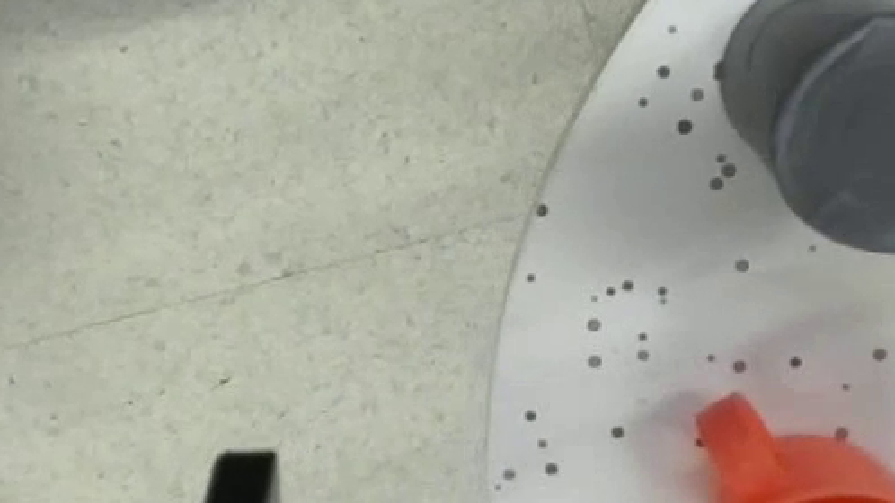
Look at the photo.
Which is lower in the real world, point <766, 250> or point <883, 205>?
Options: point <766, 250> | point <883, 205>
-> point <766, 250>
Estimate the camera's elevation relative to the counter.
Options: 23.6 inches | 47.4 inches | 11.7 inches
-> 11.7 inches
